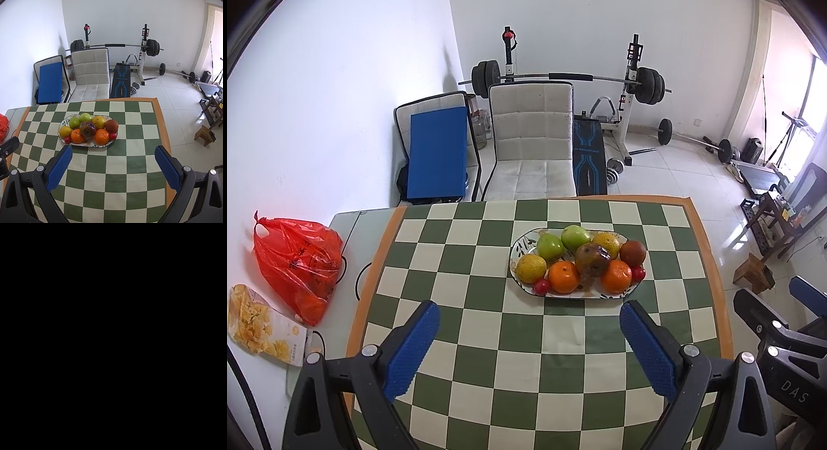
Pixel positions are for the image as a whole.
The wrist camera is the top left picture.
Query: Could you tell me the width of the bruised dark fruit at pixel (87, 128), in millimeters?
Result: 61
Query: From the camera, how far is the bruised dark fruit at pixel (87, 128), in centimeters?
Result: 38
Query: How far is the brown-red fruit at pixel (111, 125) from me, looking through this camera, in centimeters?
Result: 42
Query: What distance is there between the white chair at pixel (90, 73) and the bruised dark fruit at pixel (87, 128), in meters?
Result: 0.90
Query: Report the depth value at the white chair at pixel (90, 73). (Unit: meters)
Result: 1.09
